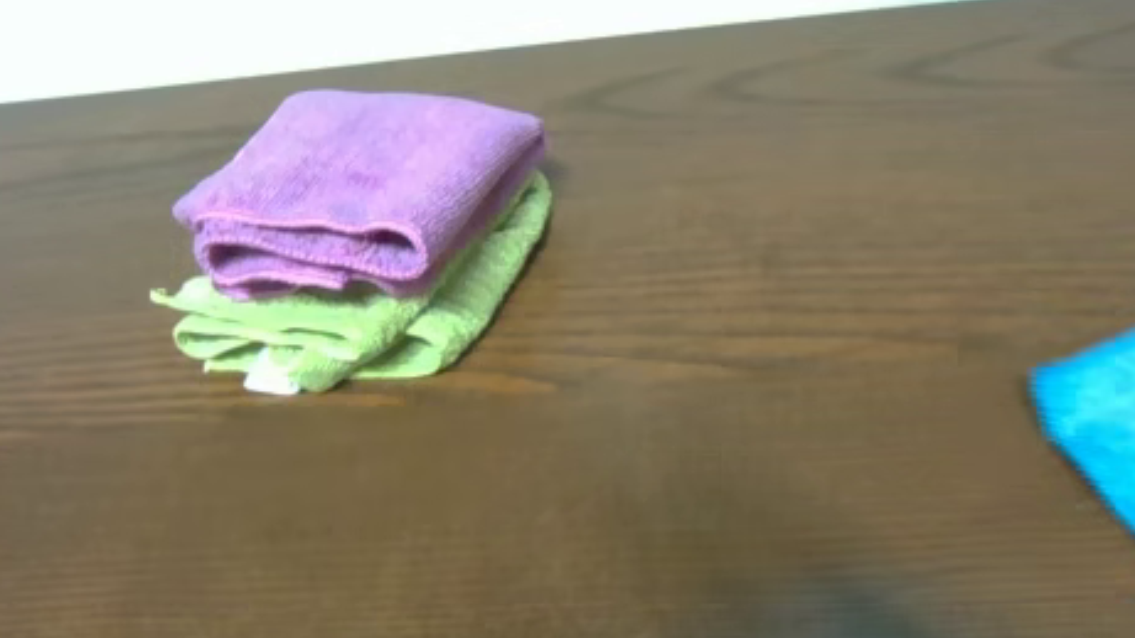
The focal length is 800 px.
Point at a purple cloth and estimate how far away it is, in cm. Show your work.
Location: (372, 178)
Endpoints: (182, 197), (522, 186)
Apparent size = sqrt((522 - 182)^2 + (197 - 186)^2) = 340 px
Actual size ≈ 13.4 cm
Depth = focal length * actual size / apparent size = 800 * 13.4 / 340 = 31.5 cm
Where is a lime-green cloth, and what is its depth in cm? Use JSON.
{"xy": [328, 333], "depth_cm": 31.0}
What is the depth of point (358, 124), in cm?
35.1
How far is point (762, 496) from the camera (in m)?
0.272
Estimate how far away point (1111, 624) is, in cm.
23.0
